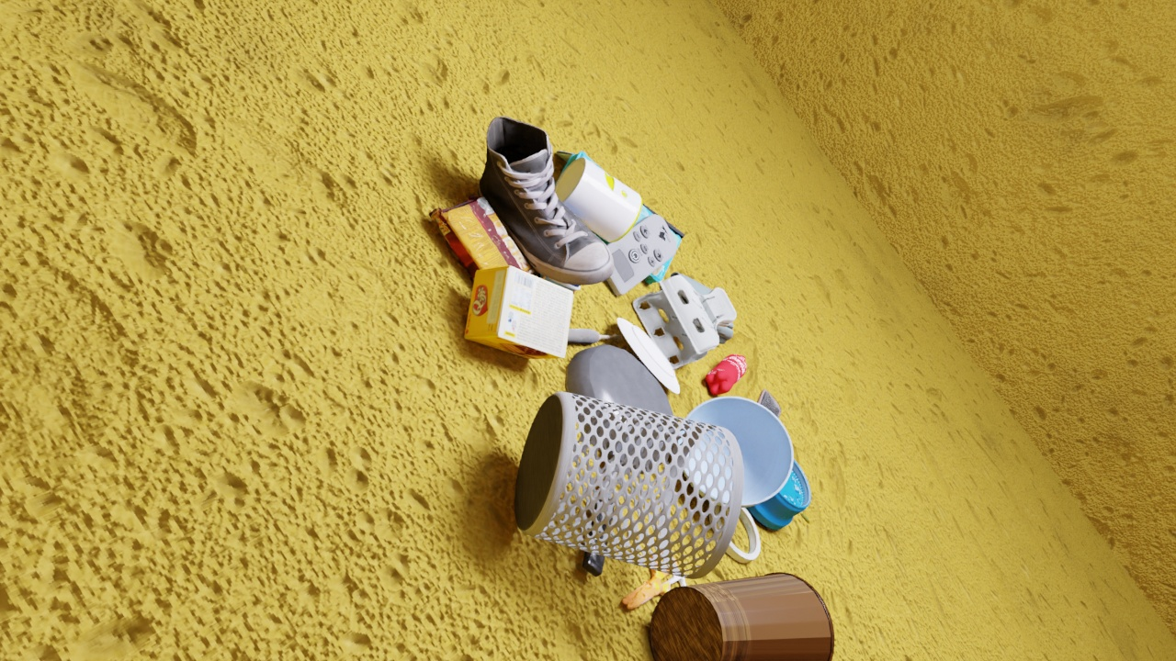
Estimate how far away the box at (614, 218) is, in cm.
133.2
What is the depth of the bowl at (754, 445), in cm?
111.9
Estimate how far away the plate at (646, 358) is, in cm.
117.4
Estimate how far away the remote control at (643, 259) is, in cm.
127.7
